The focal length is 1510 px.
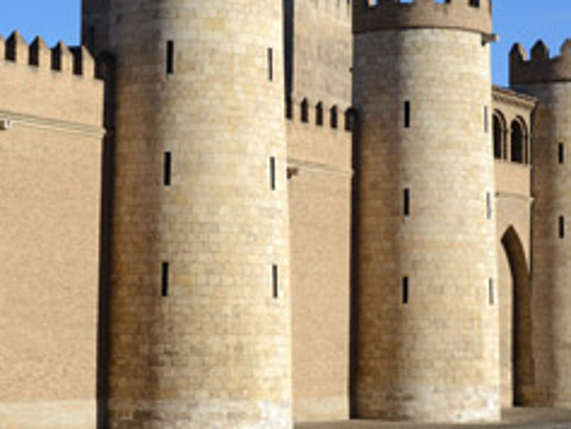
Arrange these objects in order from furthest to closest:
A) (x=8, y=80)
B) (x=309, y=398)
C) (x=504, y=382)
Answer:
(x=504, y=382), (x=309, y=398), (x=8, y=80)

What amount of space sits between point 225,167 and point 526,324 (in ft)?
48.7

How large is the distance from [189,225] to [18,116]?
369 cm

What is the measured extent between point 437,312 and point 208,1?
9.38 metres

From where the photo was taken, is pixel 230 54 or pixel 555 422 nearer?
pixel 230 54

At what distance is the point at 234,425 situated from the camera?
26.9 m

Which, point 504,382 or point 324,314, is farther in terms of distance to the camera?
point 504,382

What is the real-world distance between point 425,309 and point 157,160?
841 centimetres

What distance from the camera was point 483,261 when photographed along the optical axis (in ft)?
110

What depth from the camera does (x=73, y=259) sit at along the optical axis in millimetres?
26969

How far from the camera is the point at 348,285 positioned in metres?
33.4

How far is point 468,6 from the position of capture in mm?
33995

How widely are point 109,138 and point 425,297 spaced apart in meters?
8.85

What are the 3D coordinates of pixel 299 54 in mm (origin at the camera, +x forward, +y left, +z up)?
(42504, -406, 4510)

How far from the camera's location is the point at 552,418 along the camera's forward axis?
114 ft

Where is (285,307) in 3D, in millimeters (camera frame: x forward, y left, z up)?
(28207, 1, -1729)

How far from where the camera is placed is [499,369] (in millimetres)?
36554

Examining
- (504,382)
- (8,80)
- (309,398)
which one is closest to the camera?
(8,80)

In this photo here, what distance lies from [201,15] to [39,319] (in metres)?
6.26

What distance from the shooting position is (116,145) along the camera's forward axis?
27.9 metres

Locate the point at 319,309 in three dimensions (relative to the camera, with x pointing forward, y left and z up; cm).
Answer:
(3247, -72, -204)

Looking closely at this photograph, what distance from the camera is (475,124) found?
3402 cm

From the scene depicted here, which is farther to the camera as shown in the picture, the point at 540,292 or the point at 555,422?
the point at 540,292
